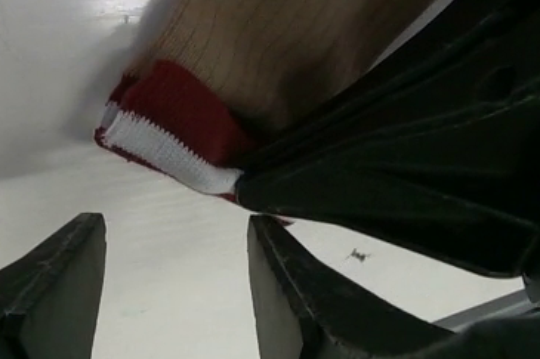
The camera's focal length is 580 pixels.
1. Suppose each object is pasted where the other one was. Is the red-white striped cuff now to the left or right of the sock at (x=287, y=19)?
Right
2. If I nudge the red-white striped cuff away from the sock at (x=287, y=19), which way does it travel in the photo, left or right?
Left
